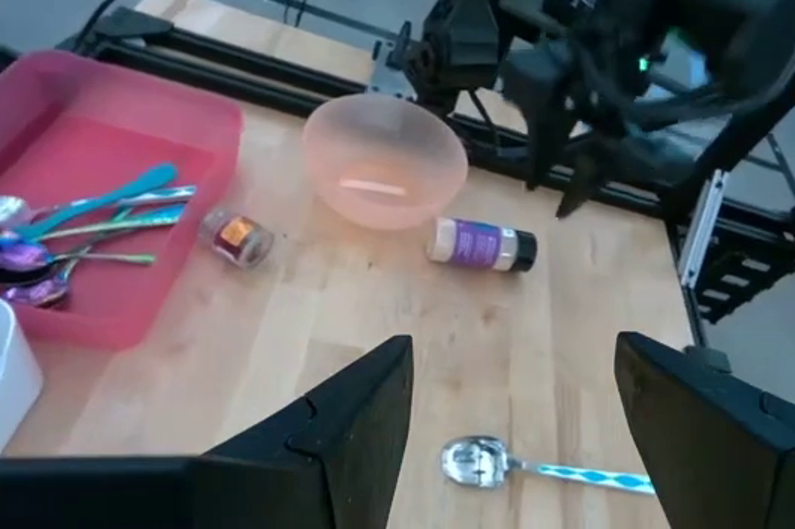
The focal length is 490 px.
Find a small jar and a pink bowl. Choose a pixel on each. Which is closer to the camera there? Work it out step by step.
Small jar: at (477, 245), depth ≈ 50.2 cm
Pink bowl: at (383, 153), depth ≈ 56.9 cm
Depths: 50.2 < 56.9
Answer: small jar
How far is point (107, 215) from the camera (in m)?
0.431
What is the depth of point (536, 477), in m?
0.419
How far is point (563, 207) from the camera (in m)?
0.414
